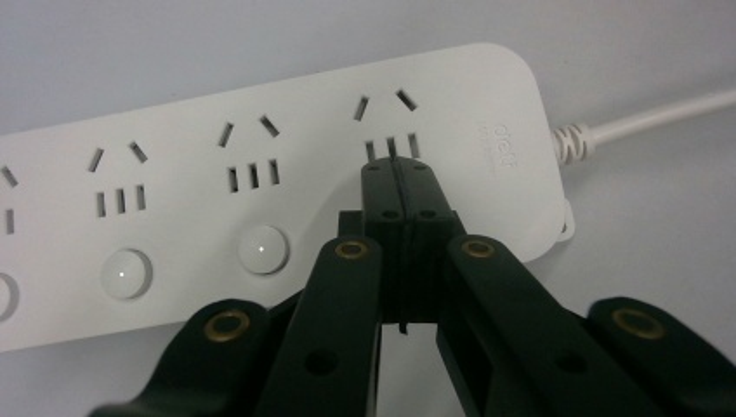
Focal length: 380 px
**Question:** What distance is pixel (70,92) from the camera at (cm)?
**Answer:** 15.4cm

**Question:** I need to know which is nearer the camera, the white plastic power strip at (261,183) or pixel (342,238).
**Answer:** pixel (342,238)

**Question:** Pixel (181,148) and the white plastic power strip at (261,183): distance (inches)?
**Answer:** 1.1in

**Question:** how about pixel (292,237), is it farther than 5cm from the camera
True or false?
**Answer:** true

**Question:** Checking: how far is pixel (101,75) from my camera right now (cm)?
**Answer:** 15.4cm

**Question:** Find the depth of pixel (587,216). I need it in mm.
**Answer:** 134mm

